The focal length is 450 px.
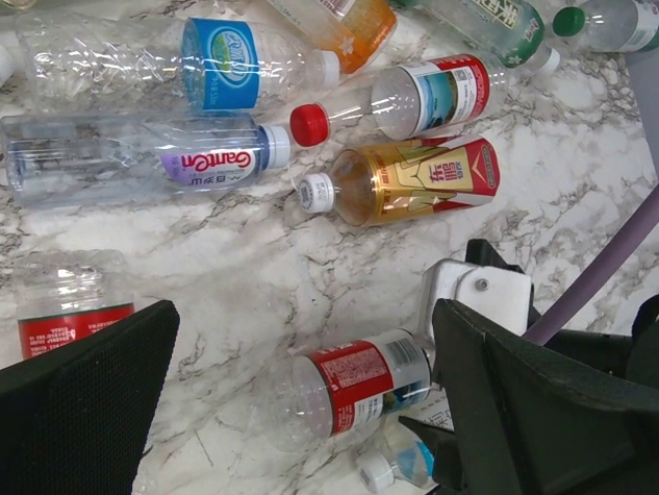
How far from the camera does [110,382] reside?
10.1 cm

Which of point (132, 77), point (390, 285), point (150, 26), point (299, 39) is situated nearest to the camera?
point (132, 77)

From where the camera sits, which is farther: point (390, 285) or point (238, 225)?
point (390, 285)

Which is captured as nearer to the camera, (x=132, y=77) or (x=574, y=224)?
(x=132, y=77)

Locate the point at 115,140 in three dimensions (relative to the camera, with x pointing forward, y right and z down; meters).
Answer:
(0.313, -0.150, -0.075)

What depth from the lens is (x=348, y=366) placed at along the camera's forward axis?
327 millimetres

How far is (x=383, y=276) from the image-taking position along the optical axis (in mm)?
417

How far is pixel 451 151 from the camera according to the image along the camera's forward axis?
15.14 inches

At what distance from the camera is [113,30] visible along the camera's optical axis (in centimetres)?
28.9

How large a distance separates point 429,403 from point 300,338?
12.9 centimetres

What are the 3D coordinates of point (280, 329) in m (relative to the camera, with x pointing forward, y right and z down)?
(0.365, -0.040, 0.067)

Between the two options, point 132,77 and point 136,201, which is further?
point 136,201

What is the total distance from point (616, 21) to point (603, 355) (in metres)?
0.524

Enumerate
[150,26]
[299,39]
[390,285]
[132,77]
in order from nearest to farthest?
[132,77] < [150,26] < [299,39] < [390,285]

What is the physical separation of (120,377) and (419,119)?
337 mm

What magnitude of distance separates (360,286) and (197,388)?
16.2 centimetres

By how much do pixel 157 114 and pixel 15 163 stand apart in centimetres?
9.3

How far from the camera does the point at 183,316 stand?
0.331 metres

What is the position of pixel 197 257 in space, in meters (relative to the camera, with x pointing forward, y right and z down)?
(0.340, -0.100, 0.008)

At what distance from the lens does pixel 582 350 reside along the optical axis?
0.234 m

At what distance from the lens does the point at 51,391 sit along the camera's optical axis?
7.8cm

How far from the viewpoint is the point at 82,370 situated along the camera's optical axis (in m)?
0.089

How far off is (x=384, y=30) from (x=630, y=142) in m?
0.468
